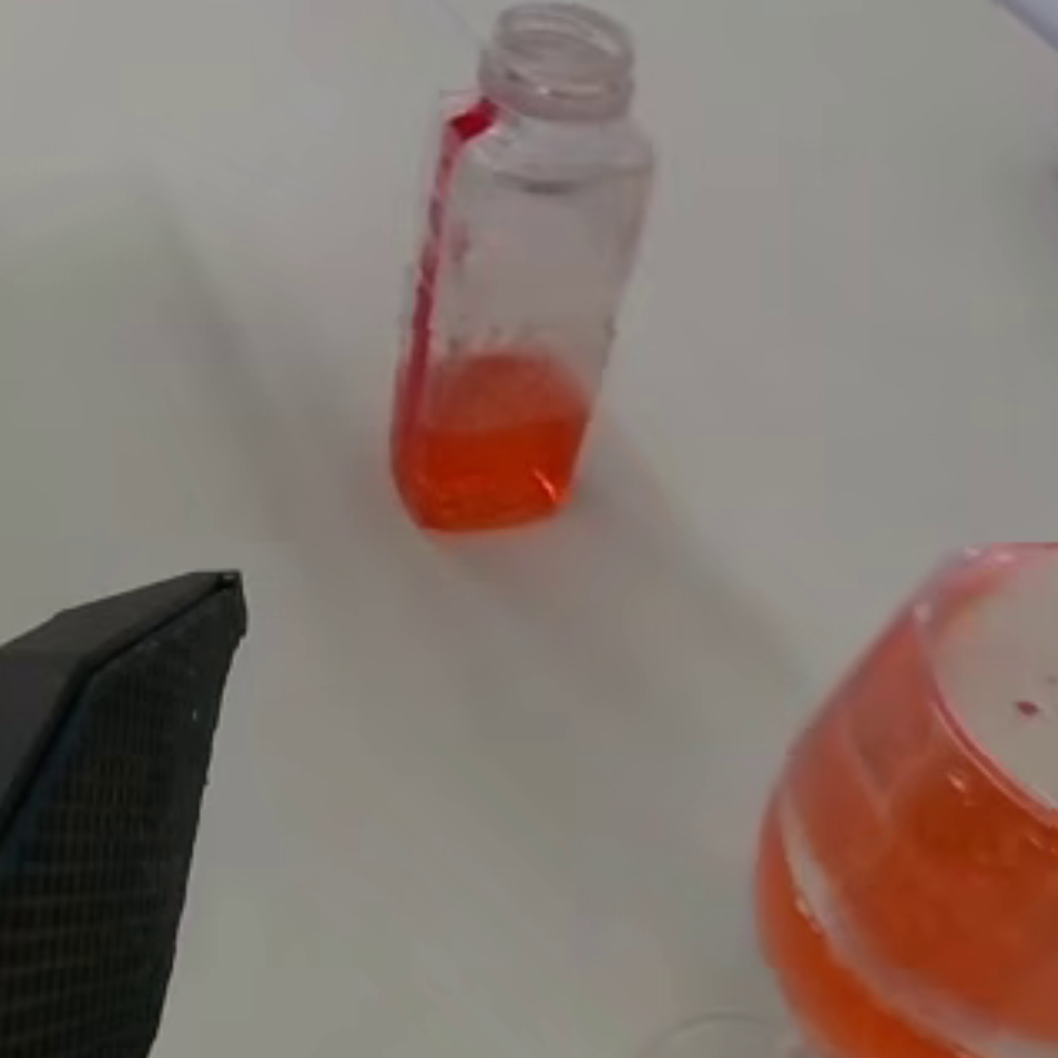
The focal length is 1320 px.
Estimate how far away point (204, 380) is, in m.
0.430
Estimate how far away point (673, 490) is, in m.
0.437
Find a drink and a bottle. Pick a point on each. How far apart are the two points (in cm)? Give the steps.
Drink: at (973, 903), depth ≈ 16.7 cm
Bottle: at (504, 304), depth ≈ 34.6 cm
Gap in the image plane ≈ 12.1 cm
Depth gap = 34.6 - 16.7 = 17.9 cm
Straight-line distance = √(gap in the image plane² + depth gap²) = √(12.1² + 17.9²) = 21.6 cm
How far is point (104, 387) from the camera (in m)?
0.418
